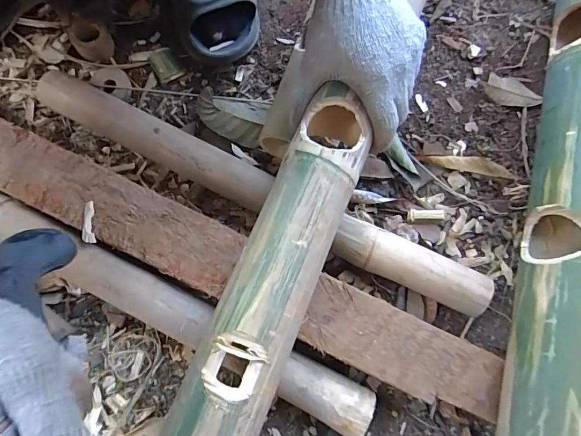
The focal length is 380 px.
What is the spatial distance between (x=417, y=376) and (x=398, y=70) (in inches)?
10.84

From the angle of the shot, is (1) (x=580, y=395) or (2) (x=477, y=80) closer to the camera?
(1) (x=580, y=395)

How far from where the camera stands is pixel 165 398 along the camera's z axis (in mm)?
387

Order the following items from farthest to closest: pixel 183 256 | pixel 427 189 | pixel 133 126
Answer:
pixel 427 189, pixel 133 126, pixel 183 256

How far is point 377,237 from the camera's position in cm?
39.2

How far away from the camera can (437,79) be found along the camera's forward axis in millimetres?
502

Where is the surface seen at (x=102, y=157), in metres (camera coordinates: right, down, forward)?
(-0.222, -0.071, 0.454)

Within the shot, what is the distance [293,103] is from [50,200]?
26.2cm

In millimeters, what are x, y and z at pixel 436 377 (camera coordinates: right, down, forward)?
(134, 147, 354)

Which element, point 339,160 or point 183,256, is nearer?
point 339,160

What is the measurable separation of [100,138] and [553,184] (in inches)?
19.03

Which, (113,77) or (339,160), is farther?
(113,77)

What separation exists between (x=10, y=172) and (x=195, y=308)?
0.237 meters

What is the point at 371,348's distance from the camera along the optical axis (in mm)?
359

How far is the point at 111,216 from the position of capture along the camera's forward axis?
0.384m

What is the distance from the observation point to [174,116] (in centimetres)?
47.2

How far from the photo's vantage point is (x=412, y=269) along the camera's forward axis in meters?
0.385

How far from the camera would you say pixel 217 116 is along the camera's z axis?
447mm

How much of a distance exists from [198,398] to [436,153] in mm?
371

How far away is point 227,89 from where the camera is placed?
488 millimetres

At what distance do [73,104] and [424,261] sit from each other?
413mm

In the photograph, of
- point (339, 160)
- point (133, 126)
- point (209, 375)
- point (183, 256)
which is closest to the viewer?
point (209, 375)

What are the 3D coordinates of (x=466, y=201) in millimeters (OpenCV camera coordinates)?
(204, -20, 447)
